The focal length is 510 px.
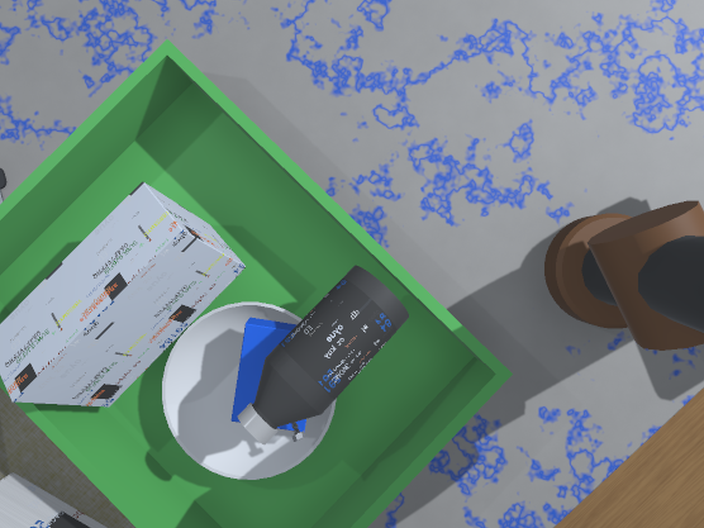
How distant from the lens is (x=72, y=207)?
0.491 meters

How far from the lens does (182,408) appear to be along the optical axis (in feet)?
1.573

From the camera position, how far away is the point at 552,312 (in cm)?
50.3

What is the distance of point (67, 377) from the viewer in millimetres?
403

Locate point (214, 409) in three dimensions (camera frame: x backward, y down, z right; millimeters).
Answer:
(-493, 136, -131)

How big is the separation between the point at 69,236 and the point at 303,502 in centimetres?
33.9

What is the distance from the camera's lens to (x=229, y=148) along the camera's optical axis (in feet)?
1.614

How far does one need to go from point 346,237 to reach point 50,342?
0.854 ft

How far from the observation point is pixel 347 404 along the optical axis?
1.636 ft

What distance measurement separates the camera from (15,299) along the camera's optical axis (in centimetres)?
49.3

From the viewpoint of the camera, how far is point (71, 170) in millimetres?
444

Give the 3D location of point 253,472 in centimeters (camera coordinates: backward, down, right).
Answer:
(-47.2, 18.5, -8.9)
